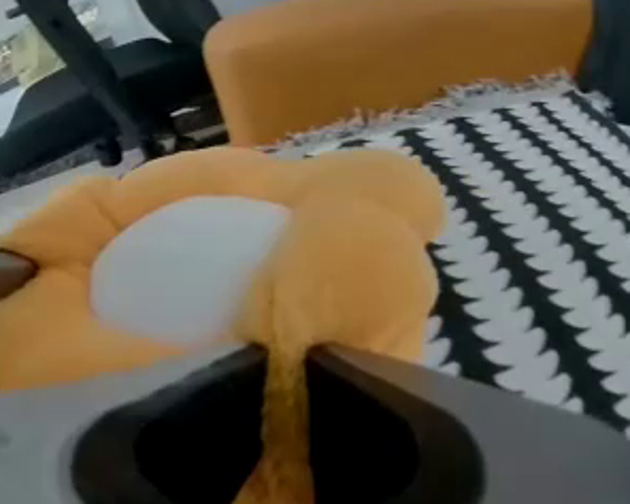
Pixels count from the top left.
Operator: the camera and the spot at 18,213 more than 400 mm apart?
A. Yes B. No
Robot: A.
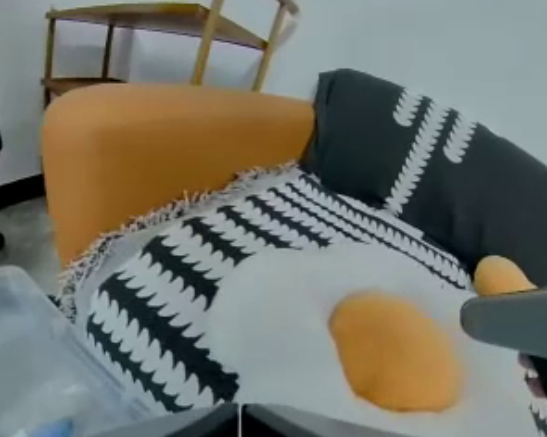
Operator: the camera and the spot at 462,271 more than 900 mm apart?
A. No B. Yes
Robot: A.
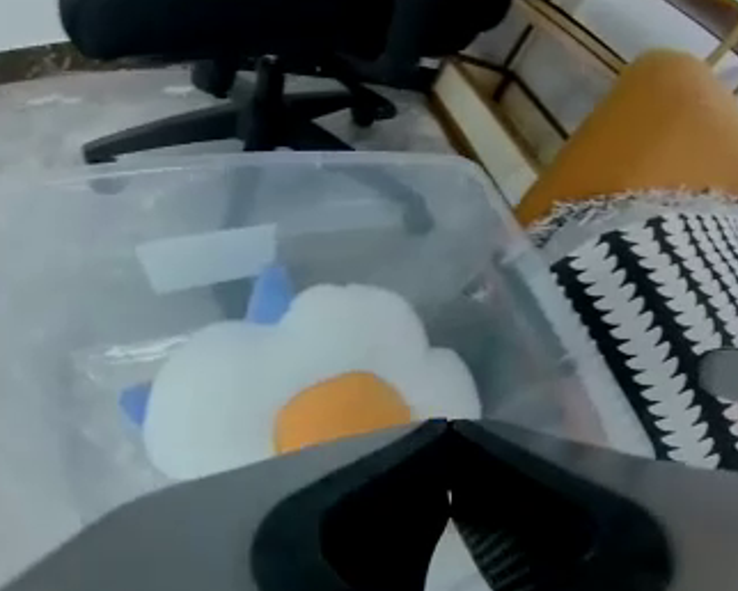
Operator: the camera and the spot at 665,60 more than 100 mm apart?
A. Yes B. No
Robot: A.
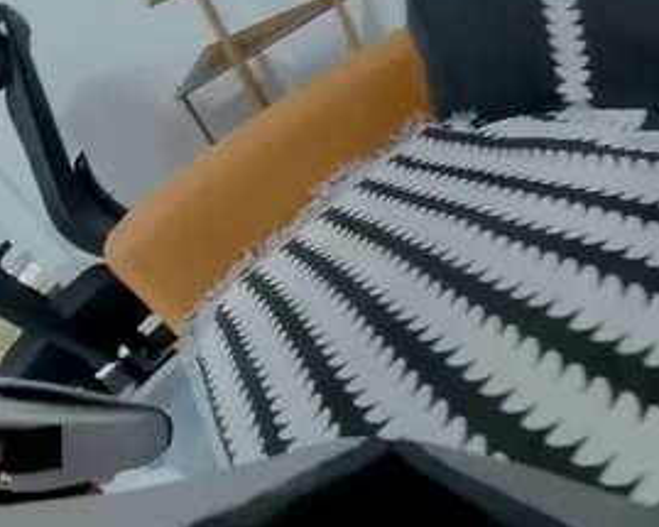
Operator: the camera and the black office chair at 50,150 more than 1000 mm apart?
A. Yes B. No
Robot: B.
